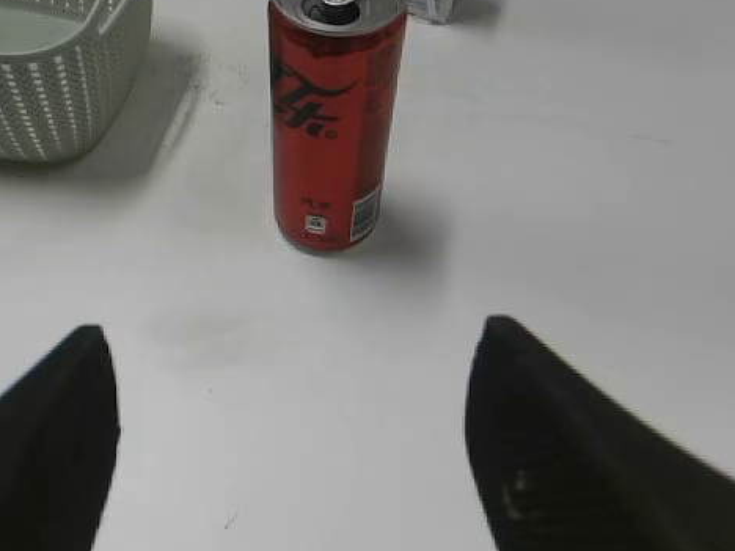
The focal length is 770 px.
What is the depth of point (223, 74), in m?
0.48
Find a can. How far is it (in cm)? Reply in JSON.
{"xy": [336, 5], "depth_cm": 28.8}
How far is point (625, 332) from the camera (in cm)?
36.7
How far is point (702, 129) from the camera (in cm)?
45.0
